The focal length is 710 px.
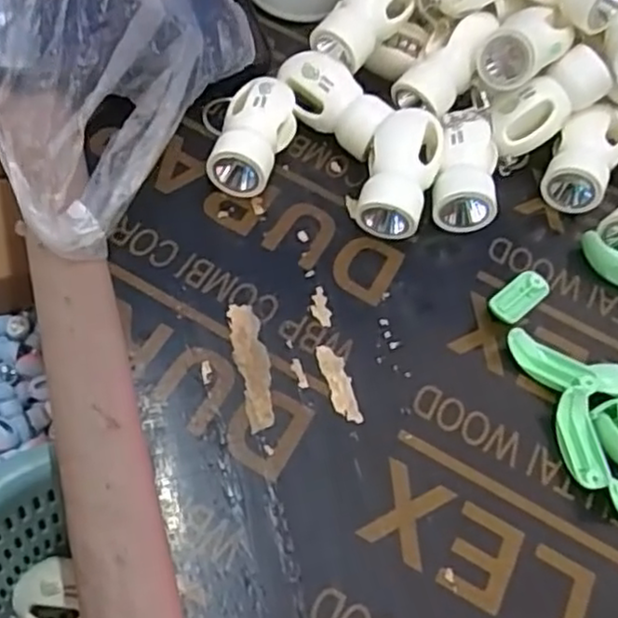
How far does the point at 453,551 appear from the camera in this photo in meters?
0.282

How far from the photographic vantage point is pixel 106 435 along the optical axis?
26.7 cm

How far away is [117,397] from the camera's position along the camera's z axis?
273 millimetres

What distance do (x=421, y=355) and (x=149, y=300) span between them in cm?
12.5

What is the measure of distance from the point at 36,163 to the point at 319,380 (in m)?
0.162

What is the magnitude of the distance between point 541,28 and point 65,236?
0.257 metres

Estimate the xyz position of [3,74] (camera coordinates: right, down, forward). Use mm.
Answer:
(-136, -104, 307)

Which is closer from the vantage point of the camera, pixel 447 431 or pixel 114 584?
pixel 114 584

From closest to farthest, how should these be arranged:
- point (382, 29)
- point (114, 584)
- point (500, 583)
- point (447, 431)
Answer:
point (114, 584), point (500, 583), point (447, 431), point (382, 29)

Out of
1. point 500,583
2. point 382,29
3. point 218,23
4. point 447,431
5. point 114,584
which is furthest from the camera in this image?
point 382,29

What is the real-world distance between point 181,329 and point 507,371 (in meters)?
0.148

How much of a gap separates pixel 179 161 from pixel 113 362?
0.123m

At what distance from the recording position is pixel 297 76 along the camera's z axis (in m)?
0.369

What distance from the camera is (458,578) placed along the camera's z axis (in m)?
0.277

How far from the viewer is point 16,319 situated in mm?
942

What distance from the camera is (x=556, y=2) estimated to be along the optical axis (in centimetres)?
37.9

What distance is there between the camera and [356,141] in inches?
14.44

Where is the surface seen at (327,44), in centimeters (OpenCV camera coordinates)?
(0.9, -13.6, 36.9)

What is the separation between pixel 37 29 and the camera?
314 mm

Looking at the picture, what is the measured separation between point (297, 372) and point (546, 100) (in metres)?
0.199

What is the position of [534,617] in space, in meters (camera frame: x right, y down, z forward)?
(0.084, 0.116, 0.275)

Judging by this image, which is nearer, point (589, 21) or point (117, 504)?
point (117, 504)

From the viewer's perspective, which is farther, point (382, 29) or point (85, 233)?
point (382, 29)
